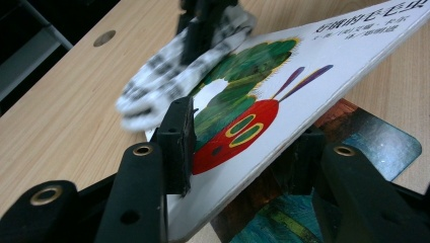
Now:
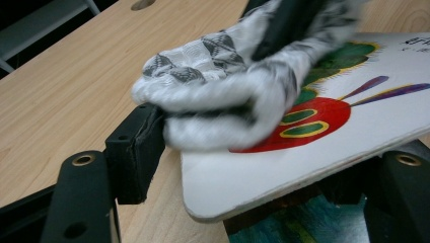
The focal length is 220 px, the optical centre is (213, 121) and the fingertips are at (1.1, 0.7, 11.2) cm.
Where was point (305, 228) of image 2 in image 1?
[289, 215]
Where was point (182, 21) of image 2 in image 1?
[142, 49]
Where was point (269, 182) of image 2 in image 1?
[221, 191]
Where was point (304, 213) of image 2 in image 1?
[285, 202]
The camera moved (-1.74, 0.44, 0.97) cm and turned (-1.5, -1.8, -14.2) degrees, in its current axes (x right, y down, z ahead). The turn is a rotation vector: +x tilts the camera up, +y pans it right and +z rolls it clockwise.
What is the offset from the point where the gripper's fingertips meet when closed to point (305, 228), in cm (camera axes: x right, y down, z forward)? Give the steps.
In image 1: (289, 215)
Lens distortion: small
Without the rotation = (289, 215) rotated by (1.5, 1.8, 14.2) degrees = (271, 226)
Disparity in x = 271 − 305 = -34 px
Pixels from centre = 271 − 213 = 58 px
Depth = (focal length × move right − pixels from centre × move ahead) / disparity = (220 × (-1.74) − 58 × 0.97) / (-34) = (-382.8 − 56.26) / (-34) = -439.06 / (-34) = 12.9 cm
Right of the camera = (x − centre x) × depth / focal length = (305 − 213) × 12.9 / 220 = 5.4 cm
Down from the camera = (y − centre y) × depth / focal length = (228 − 121) × 12.9 / 220 = 6.3 cm
Offset = (right, down, depth) − fingertips = (5.4, 6.3, 12.9) − (1.1, 0.7, 11.2) = (4.3, 5.6, 1.7) cm
Would the fingertips close on that exact spot? no
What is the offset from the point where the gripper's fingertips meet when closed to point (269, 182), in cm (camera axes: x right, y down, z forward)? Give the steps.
In image 1: (221, 191)
Lens distortion: small
Without the rotation = (221, 191) rotated by (1.5, 1.8, 14.2) degrees = (211, 185)
Disparity in x = 211 − 269 = -58 px
Pixels from centre = 211 − 213 = -2 px
Depth = (focal length × move right − pixels from centre × move ahead) / disparity = (220 × (-1.74) − (-2) × 0.97) / (-58) = (-382.8 − (-1.94)) / (-58) = -380.86 / (-58) = 6.6 cm
Right of the camera = (x − centre x) × depth / focal length = (269 − 213) × 6.6 / 220 = 1.7 cm
Down from the camera = (y − centre y) × depth / focal length = (182 − 121) × 6.6 / 220 = 1.8 cm
Offset = (right, down, depth) − fingertips = (1.7, 1.8, 6.6) − (1.1, 0.7, 11.2) = (0.6, 1.1, -4.6) cm
Would the fingertips close on that exact spot? maybe
